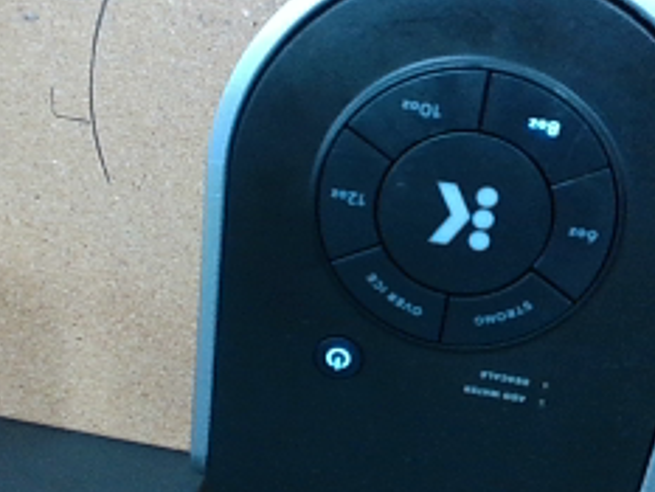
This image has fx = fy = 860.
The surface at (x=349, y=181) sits 0.192 m from the camera.
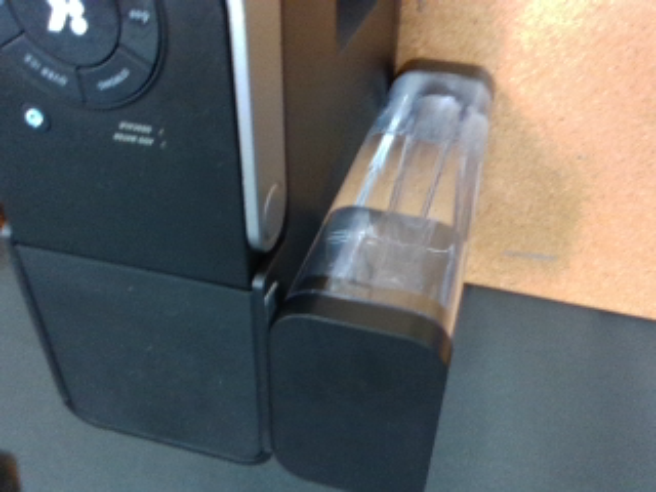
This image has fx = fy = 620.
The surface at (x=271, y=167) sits 0.233 m from the camera.
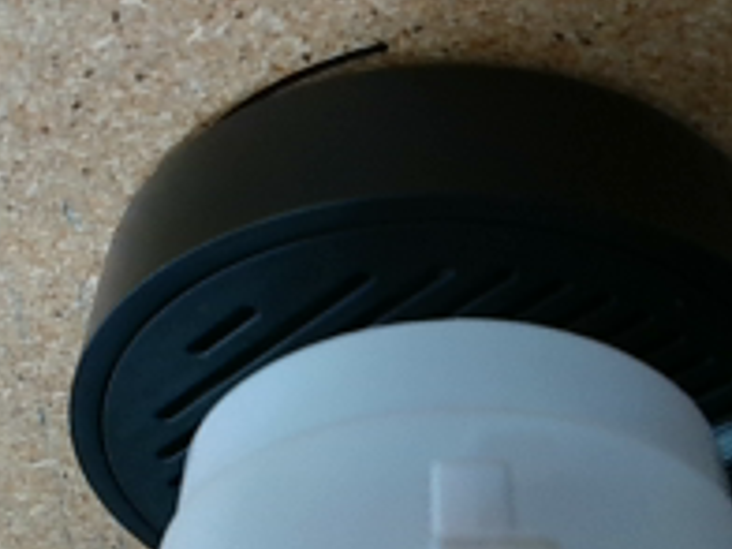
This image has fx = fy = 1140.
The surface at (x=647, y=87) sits 0.166 m from the camera.
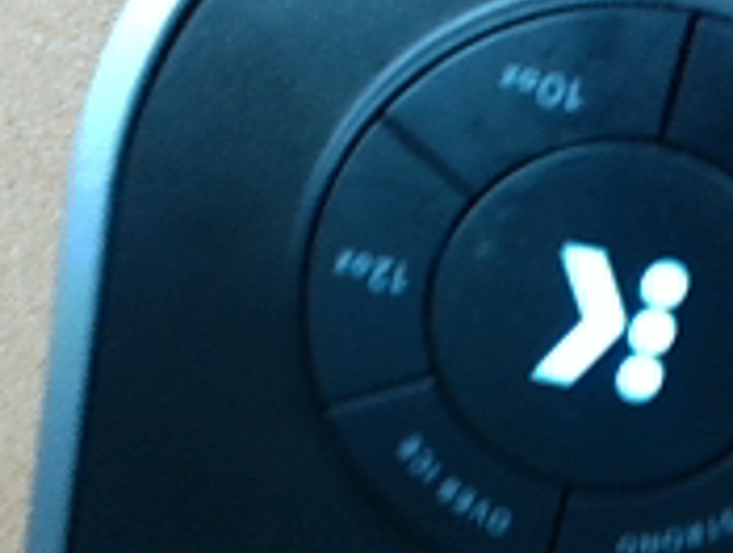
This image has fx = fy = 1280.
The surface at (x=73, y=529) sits 0.152 m from the camera.
